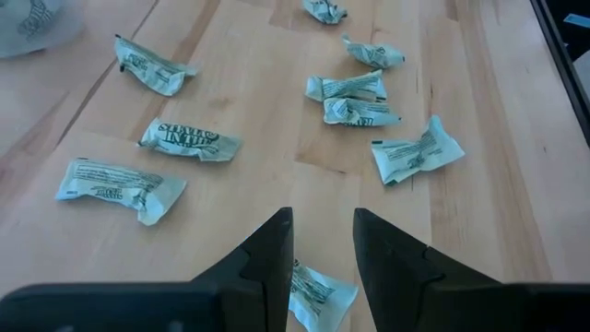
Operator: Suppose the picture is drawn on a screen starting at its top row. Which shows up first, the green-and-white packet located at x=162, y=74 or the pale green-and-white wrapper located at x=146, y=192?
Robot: The green-and-white packet
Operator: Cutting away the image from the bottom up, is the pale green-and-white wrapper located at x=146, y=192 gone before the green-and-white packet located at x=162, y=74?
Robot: Yes
